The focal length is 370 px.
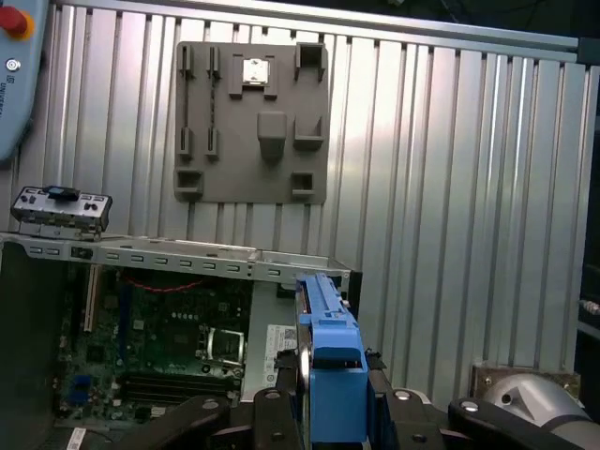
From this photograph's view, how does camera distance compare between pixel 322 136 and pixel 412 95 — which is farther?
pixel 412 95

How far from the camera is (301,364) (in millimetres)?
142

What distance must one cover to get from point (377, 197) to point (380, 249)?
74mm

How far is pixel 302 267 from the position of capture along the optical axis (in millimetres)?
346

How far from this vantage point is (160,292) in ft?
1.592

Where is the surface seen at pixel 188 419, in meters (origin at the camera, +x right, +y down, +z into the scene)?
(-0.030, 0.051, 0.099)

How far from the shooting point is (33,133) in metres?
0.493

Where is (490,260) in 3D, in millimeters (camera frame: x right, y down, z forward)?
(275, 44, 532)

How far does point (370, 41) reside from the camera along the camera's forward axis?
521 millimetres

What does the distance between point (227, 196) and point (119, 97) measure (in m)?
0.198

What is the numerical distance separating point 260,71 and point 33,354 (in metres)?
0.441

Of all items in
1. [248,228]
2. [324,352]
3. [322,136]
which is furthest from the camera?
[248,228]

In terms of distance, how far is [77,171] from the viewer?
0.498m

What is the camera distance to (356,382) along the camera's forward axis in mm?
130

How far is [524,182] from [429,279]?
200 millimetres

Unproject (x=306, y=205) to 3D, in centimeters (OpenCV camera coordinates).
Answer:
(0.8, -3.4, 51.9)

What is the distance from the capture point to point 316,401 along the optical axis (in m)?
0.129

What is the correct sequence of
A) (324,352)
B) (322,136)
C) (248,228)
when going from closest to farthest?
1. (324,352)
2. (322,136)
3. (248,228)

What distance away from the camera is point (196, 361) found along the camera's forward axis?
490 mm

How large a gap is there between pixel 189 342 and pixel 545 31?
64.65 inches

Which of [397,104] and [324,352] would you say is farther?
[397,104]

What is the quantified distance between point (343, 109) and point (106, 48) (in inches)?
13.12

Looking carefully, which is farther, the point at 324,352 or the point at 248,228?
the point at 248,228
